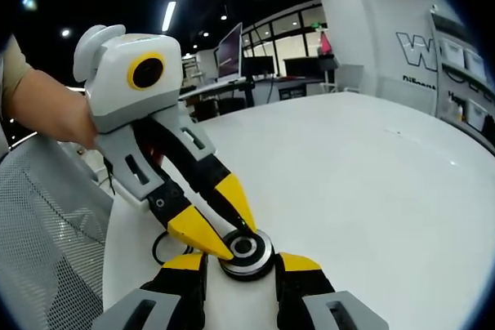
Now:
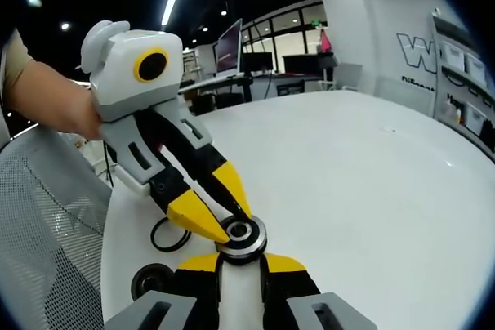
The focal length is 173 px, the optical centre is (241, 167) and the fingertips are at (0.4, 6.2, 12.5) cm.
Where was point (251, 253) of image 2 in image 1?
[256, 269]
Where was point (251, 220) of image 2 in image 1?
[257, 235]
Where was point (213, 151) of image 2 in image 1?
[216, 162]
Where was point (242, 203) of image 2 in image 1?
[246, 218]
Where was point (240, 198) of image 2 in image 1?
[245, 212]
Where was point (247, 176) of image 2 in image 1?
[251, 185]
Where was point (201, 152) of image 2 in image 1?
[203, 163]
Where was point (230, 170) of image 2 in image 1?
[234, 183]
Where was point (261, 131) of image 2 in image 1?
[265, 137]
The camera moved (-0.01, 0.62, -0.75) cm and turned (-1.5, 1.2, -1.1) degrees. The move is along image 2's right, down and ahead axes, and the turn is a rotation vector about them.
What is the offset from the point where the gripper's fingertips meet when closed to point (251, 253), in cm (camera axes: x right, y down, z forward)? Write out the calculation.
In image 1: (256, 269)
Lens distortion: too large to triangulate
Estimated depth ≈ 11.4 cm
Right of the camera ≈ 0.7 cm
Down from the camera ≈ 6.2 cm
From the fingertips = (right, down, depth) - fingertips = (0.7, 6.2, 11.4) - (0.4, 6.2, 12.5) = (0.3, 0.0, -1.1) cm
Is that point where the fingertips would close? yes
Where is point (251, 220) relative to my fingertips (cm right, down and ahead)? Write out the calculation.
In image 1: (257, 235)
Lens distortion: too large to triangulate
Estimated depth ≈ 13.2 cm
Right of the camera ≈ 0.8 cm
Down from the camera ≈ 4.2 cm
From the fingertips = (right, down, depth) - fingertips = (0.8, 4.2, 13.2) - (0.4, 6.2, 12.5) = (0.4, -2.0, 0.7) cm
Is that point where the fingertips would close? no
